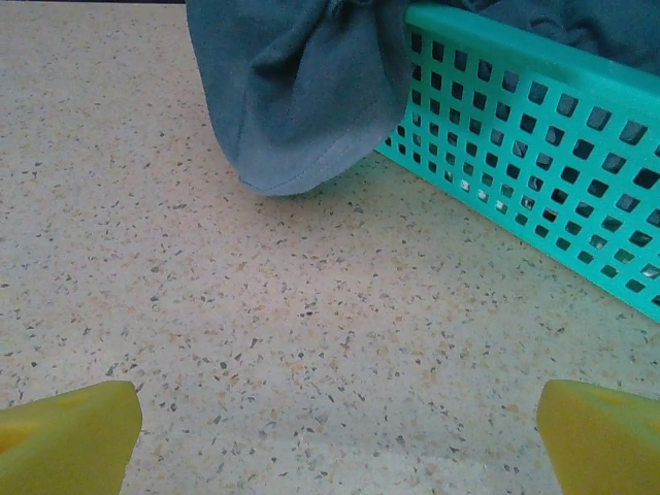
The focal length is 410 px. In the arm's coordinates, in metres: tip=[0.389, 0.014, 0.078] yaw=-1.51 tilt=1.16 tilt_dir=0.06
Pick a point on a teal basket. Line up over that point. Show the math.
Teal basket: at (536, 135)
Spot straight below the gripper: (337, 468)
Gap right in the image: about 0.074 m
Gap up in the image: about 0.093 m
Image right, in the arm's axes = (cos(yaw), sin(yaw)) = (cos(-1.51), sin(-1.51)) = (0.061, -0.998)
Image up, in the arm's axes = (-sin(yaw), cos(yaw)) = (0.998, 0.061)
Move = gap right * image right + gap up * image up = 0.074 * (0.061, -0.998) + 0.093 * (0.998, 0.061) = (0.097, -0.068) m
New position = tip + move = (0.389, 0.014) + (0.097, -0.068) = (0.486, -0.054) m
Length of the move = sqrt(0.097^2 + (-0.068)^2) = 0.118 m
Already lined up (within 0.02 m)? 0.118 >= 0.02, so no
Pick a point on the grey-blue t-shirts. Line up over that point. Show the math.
Grey-blue t-shirts: at (294, 93)
Spot straight below the gripper: (337, 468)
Gap right in the image: about -0.015 m
Gap up in the image: about 0.106 m
Image right, in the arm's axes = (cos(yaw), sin(yaw)) = (cos(-1.51), sin(-1.51)) = (0.061, -0.998)
Image up, in the arm's axes = (-sin(yaw), cos(yaw)) = (0.998, 0.061)
Move = gap right * image right + gap up * image up = -0.015 * (0.061, -0.998) + 0.106 * (0.998, 0.061) = (0.105, 0.021) m
New position = tip + move = (0.389, 0.014) + (0.105, 0.021) = (0.494, 0.035) m
Length of the move = sqrt(0.105^2 + 0.021^2) = 0.107 m
Already lined up (within 0.02 m)? 0.107 >= 0.02, so no
